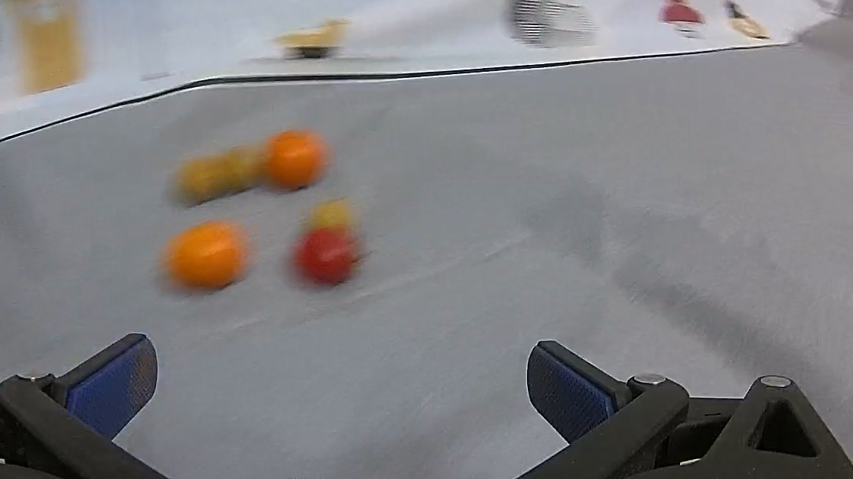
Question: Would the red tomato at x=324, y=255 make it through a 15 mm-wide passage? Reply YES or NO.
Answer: NO.

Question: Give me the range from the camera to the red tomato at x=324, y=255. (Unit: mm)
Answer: Approximately 288 mm.

